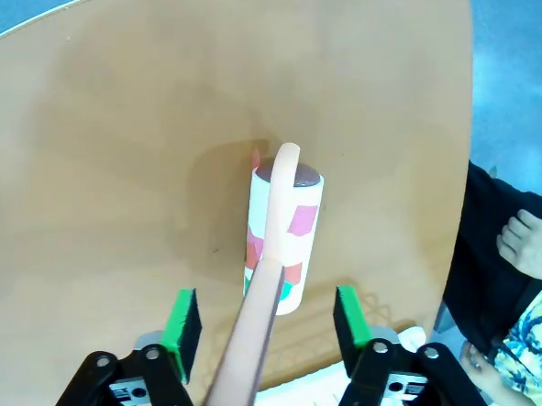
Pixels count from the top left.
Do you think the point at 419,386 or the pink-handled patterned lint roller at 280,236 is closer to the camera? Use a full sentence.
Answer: Between the point at 419,386 and the pink-handled patterned lint roller at 280,236, the one that comes first in depth is the point at 419,386.
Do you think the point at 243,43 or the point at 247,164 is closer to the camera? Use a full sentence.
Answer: Between the point at 243,43 and the point at 247,164, the one that comes first in depth is the point at 243,43.
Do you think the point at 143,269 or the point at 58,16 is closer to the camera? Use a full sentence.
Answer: Between the point at 143,269 and the point at 58,16, the one that comes first in depth is the point at 58,16.
